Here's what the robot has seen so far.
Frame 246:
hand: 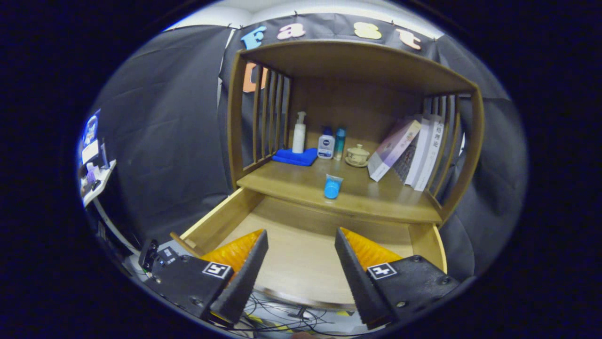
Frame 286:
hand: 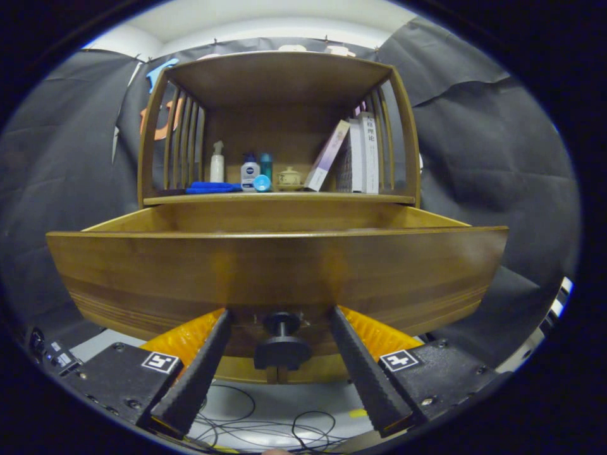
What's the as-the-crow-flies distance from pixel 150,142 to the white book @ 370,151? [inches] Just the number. 21.2
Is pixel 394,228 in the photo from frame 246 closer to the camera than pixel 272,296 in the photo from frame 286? No.
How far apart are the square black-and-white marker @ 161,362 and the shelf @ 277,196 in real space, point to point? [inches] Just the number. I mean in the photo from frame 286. 12.2
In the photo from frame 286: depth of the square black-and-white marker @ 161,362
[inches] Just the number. 2.0
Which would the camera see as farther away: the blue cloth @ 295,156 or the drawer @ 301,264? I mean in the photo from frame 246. blue cloth
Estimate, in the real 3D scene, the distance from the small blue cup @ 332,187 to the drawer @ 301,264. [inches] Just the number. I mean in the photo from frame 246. 8.3
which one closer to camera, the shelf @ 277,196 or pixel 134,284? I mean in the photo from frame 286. pixel 134,284
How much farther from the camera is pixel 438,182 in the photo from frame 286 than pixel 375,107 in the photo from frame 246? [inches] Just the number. 16.2
